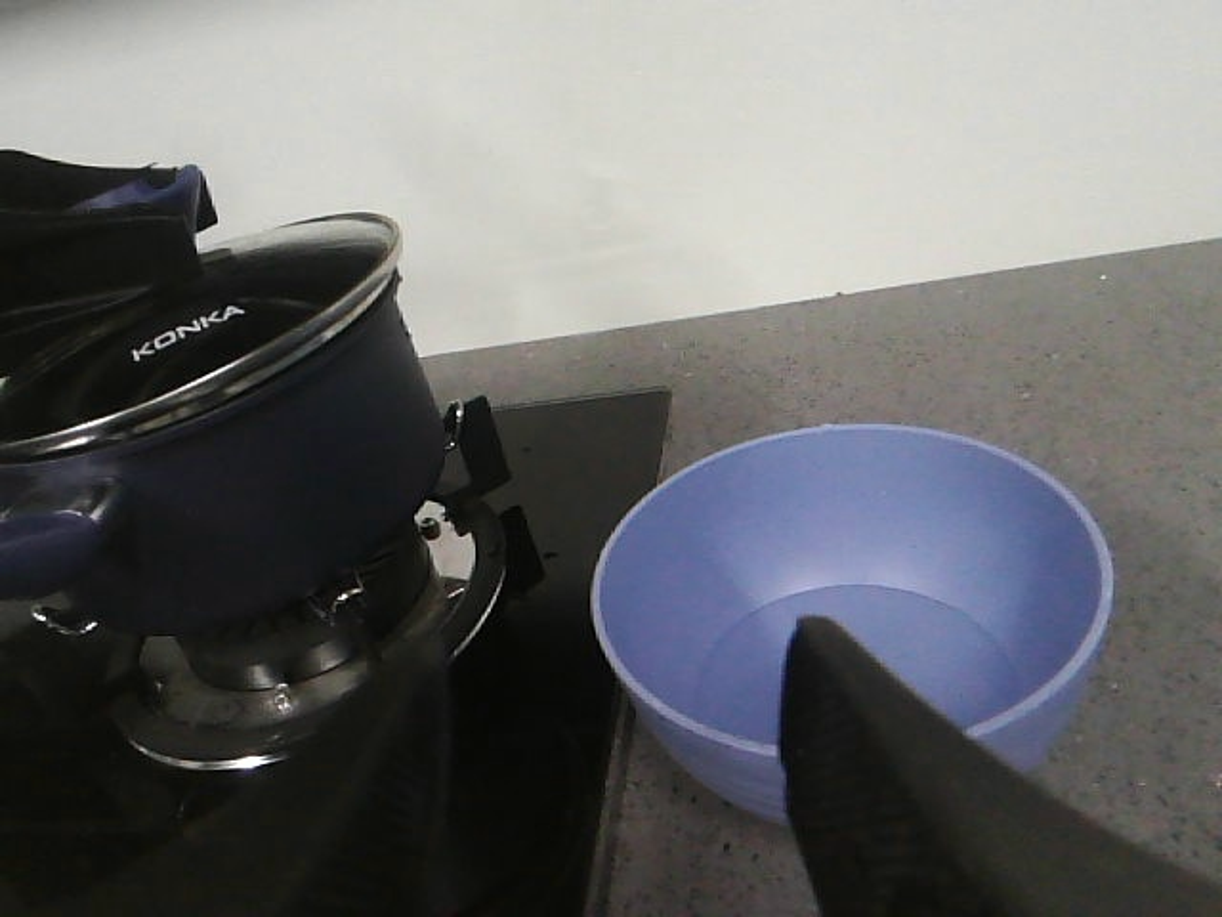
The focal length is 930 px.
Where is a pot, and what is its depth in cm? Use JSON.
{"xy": [218, 447], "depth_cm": 30.1}
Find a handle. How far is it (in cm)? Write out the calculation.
Position in the image: (52, 535)
Edges: (57, 495), (57, 591)
Size in the image = 591 - 495 = 96 px
Physical size ≈ 3.0 cm
Distance = focal length * physical size / size in the image = 930 * 3.0 / 96 = 29.1 cm
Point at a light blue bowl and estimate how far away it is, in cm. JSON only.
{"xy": [965, 568], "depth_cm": 33.3}
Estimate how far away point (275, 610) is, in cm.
36.1
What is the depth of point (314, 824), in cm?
7.3
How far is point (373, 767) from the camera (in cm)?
8.4
